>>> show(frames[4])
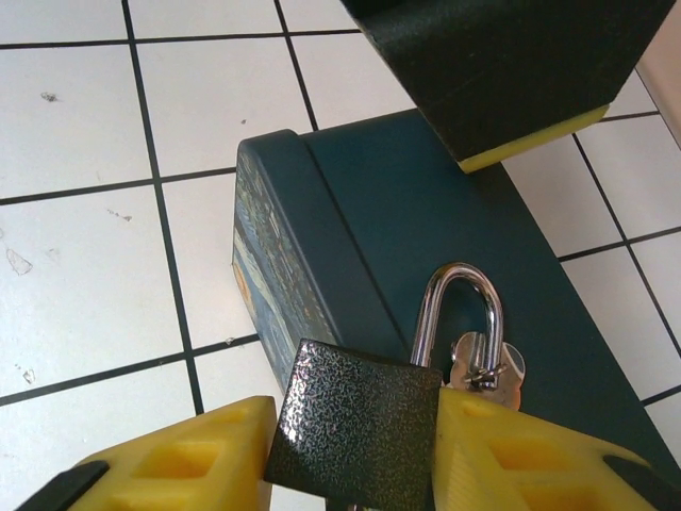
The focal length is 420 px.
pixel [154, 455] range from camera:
0.07 m
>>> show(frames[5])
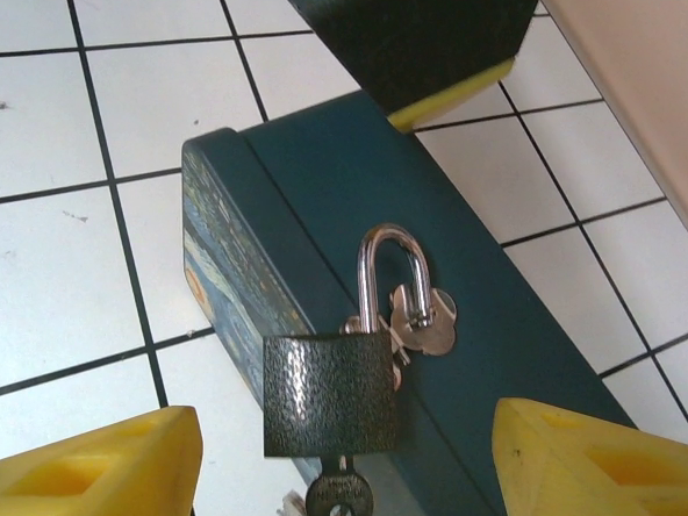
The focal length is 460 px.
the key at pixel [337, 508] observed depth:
0.11 m
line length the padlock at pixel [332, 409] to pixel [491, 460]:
0.05 m
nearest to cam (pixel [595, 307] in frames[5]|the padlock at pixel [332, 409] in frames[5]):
the padlock at pixel [332, 409] in frames[5]
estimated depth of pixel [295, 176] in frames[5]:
0.14 m
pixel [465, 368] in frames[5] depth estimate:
0.13 m
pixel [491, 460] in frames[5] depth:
0.12 m
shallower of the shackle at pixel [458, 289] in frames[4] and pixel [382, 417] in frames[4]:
pixel [382, 417] in frames[4]
